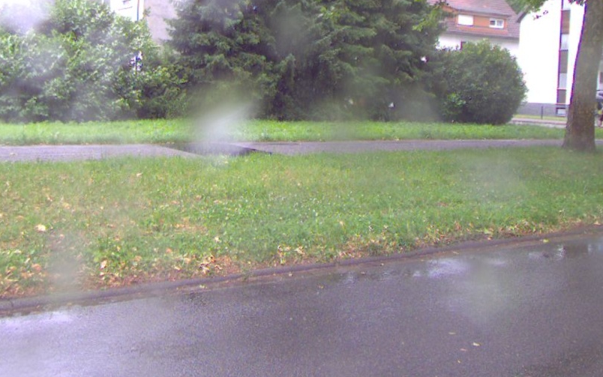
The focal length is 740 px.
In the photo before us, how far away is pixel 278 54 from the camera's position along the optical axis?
3129 centimetres

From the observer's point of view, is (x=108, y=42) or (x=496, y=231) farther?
(x=108, y=42)

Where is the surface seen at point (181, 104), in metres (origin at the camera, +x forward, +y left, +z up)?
(28.99, 4.79, 3.18)

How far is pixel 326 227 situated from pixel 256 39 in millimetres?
24022

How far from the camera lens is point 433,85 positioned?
1410 inches

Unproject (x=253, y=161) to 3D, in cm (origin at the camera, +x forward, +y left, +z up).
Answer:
(1131, 74, 39)

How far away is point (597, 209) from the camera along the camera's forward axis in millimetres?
10125

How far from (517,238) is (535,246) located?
0.81 meters

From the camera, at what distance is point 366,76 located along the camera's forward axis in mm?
33232

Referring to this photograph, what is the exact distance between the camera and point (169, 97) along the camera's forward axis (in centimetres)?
2846

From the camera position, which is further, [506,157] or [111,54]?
[111,54]

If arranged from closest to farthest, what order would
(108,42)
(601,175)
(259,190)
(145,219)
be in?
1. (145,219)
2. (259,190)
3. (601,175)
4. (108,42)

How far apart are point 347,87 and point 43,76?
14190 millimetres

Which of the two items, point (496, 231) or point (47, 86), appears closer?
point (496, 231)

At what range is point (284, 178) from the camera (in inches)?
402

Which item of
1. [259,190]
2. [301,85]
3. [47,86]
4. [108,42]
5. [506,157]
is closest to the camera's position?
[259,190]

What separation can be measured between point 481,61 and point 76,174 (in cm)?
2997

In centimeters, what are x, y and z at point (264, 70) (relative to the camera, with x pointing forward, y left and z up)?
(3040, 156, 468)

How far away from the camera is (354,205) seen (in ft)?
28.4

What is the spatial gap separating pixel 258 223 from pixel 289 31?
24177 mm

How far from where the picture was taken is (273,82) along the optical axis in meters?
31.4

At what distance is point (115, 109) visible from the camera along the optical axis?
25.6 meters

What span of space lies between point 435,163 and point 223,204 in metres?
6.06
